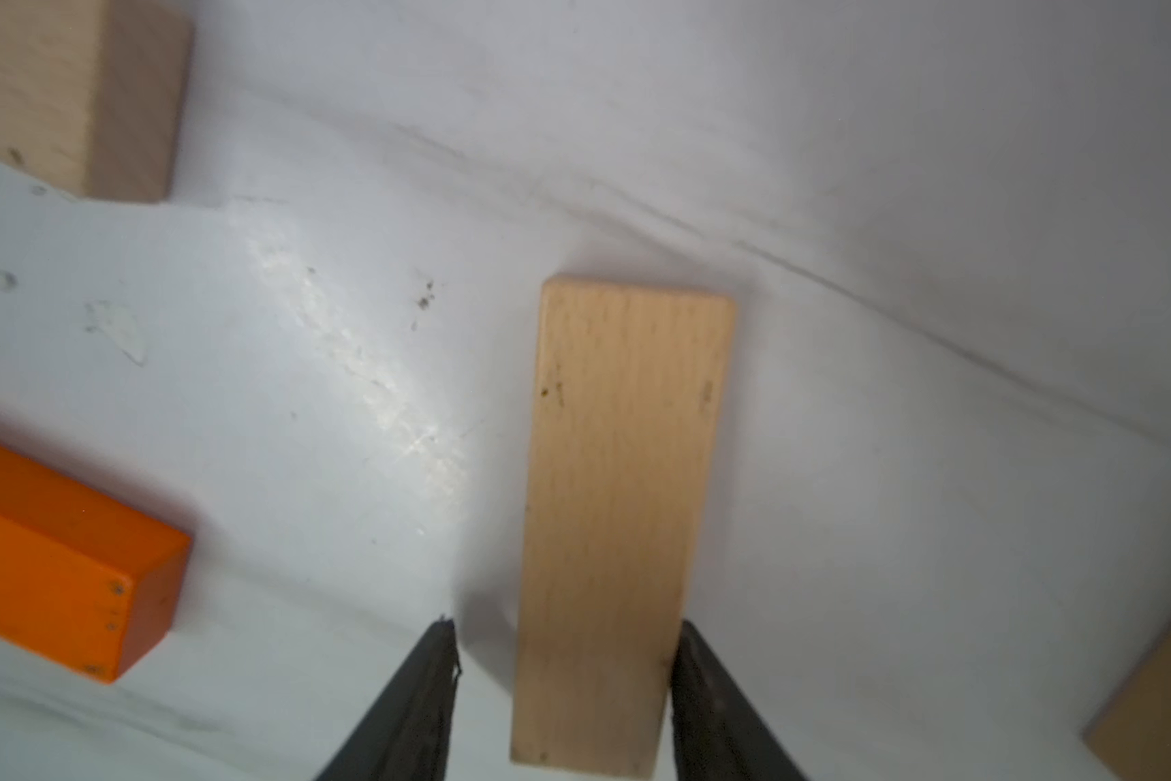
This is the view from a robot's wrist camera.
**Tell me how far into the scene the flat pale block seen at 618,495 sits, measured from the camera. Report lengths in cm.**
about 7.5cm

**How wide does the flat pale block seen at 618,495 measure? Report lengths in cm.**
about 2.9cm

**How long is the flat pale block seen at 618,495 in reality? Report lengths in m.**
about 0.088m

